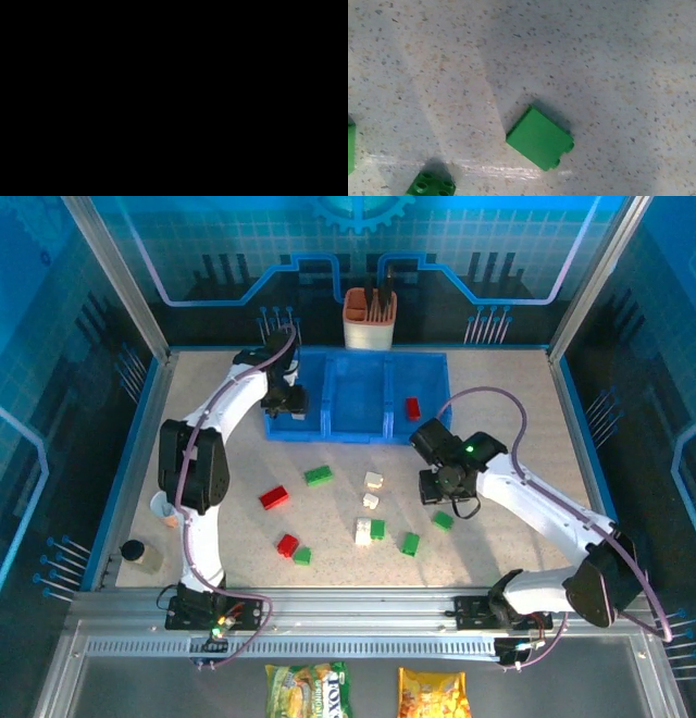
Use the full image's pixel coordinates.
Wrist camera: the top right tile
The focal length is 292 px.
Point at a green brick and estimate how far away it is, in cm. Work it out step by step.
Location: (540, 138)
Edges: (517, 120), (562, 154)
Apparent size = sqrt((562 - 517)^2 + (154 - 120)^2) = 56 px
Physical size ≈ 4.1 cm
Depth = focal length * physical size / apparent size = 292 * 4.1 / 56 = 21.4 cm
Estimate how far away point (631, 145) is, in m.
0.224
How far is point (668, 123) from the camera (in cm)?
22.1
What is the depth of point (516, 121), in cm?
21.8
